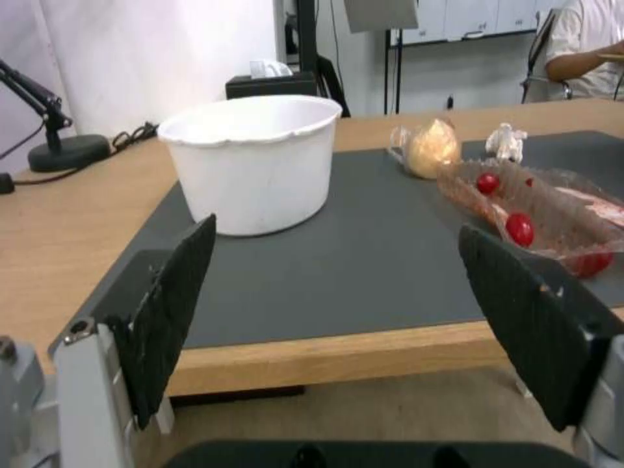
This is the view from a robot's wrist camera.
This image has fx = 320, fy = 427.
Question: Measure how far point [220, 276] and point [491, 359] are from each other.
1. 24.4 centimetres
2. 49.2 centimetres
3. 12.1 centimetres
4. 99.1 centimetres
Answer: 1. 24.4 centimetres

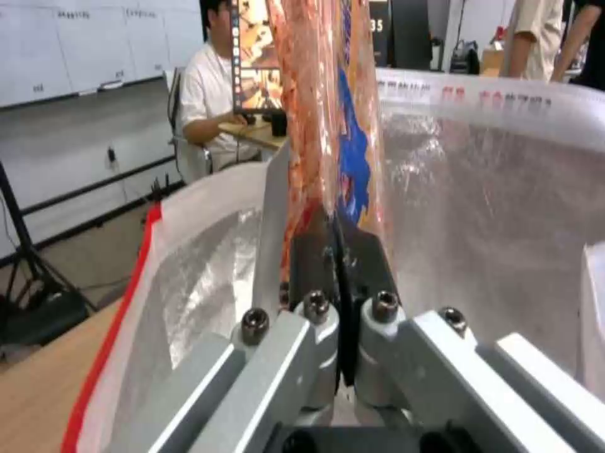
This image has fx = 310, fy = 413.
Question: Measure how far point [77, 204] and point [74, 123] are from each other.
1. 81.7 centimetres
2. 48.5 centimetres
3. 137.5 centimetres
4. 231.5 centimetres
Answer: 2. 48.5 centimetres

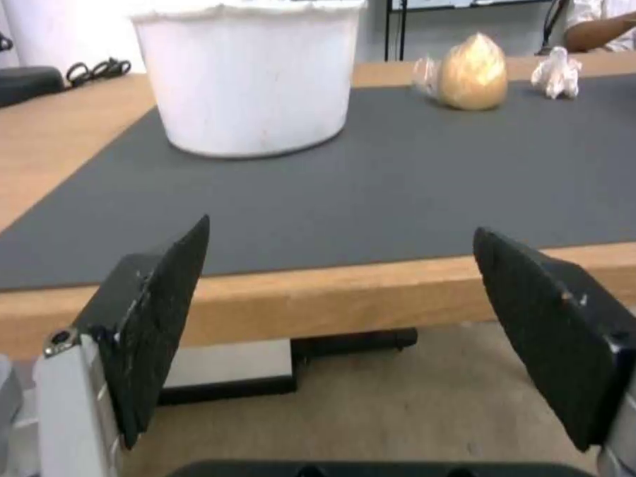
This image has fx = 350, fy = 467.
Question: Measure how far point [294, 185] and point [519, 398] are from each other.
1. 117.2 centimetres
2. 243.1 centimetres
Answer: 1. 117.2 centimetres

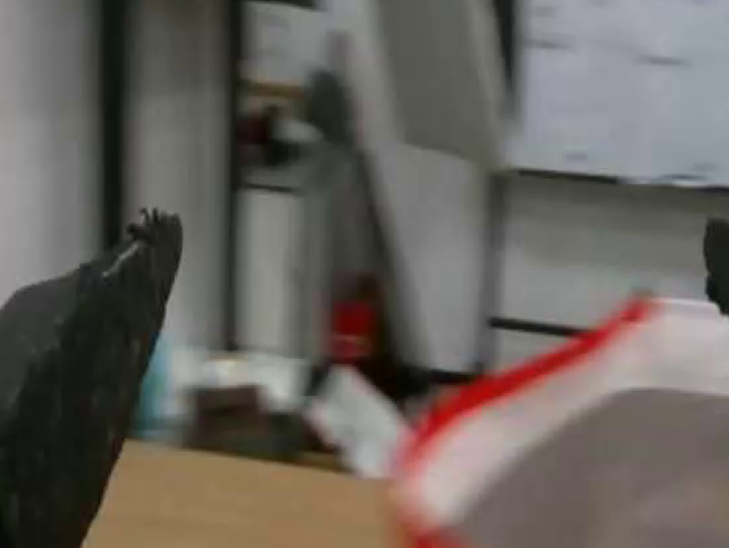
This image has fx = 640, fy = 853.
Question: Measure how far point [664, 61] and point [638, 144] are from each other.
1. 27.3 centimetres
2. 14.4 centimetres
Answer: 1. 27.3 centimetres

